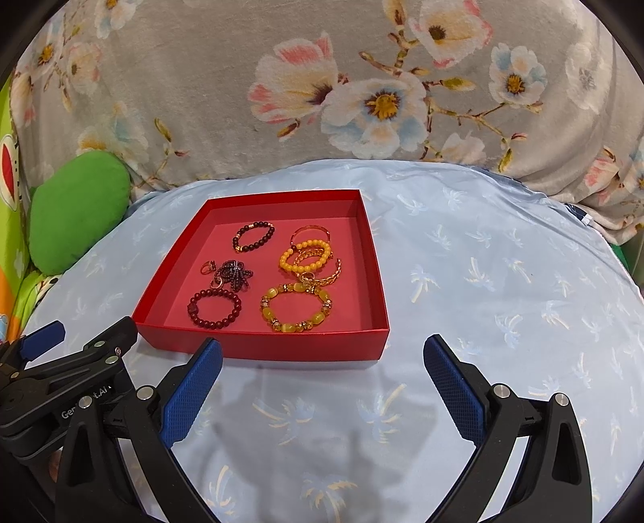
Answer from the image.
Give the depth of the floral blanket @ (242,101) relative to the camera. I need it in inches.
15.3

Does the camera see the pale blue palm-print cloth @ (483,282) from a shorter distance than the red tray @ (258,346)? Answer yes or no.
no

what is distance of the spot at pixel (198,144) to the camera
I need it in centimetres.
45.4

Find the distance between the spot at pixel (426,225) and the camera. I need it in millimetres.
356

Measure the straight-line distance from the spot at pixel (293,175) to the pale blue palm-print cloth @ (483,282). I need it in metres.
0.372

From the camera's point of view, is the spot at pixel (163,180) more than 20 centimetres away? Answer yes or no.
yes

